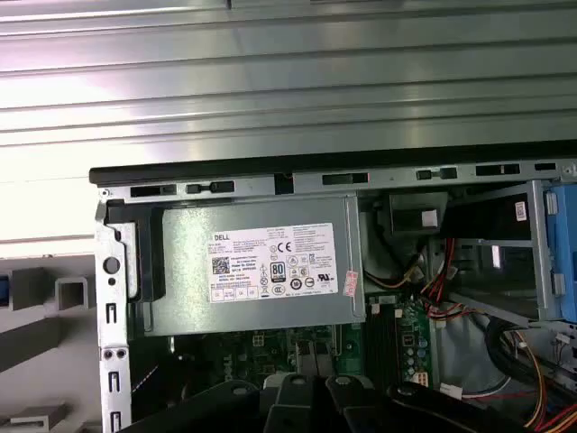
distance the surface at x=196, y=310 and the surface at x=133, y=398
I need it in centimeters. 5.8 cm
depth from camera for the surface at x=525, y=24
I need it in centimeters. 39.1 cm
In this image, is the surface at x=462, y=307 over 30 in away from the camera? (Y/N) N
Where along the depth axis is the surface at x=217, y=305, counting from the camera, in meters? 0.213 m
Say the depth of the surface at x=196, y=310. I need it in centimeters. 21.3 cm
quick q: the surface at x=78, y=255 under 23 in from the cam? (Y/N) Y
